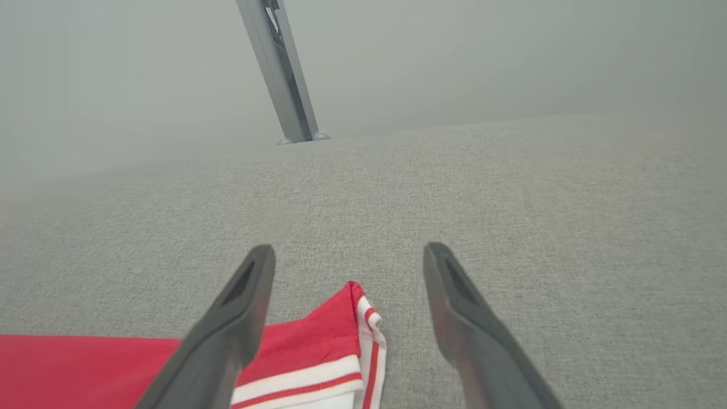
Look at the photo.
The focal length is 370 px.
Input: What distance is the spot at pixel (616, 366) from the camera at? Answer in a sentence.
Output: The spot at pixel (616, 366) lies at roughly 16.6 centimetres from the camera.
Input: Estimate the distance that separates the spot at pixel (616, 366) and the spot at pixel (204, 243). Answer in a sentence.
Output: The distance of the spot at pixel (616, 366) from the spot at pixel (204, 243) is about 27.0 centimetres.
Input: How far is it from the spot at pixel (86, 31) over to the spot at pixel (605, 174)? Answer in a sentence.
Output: The distance of the spot at pixel (86, 31) from the spot at pixel (605, 174) is about 82.7 centimetres.
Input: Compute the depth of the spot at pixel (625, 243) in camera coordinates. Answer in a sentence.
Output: In this image, the depth of the spot at pixel (625, 243) is roughly 22.1 centimetres.
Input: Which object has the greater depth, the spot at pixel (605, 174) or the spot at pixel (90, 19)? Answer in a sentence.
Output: Depth comparison of the spot at pixel (605, 174) and the spot at pixel (90, 19): the farther is the spot at pixel (90, 19).
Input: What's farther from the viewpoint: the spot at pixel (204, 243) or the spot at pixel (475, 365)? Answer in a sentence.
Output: Of the spot at pixel (204, 243) and the spot at pixel (475, 365), the one farther from the camera is the spot at pixel (204, 243).
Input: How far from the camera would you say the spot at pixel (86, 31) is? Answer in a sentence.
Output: The spot at pixel (86, 31) appears at a camera distance of 64.9 centimetres.
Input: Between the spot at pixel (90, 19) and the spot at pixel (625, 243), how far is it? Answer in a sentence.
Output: The distance separating the spot at pixel (625, 243) and the spot at pixel (90, 19) is roughly 83.8 centimetres.
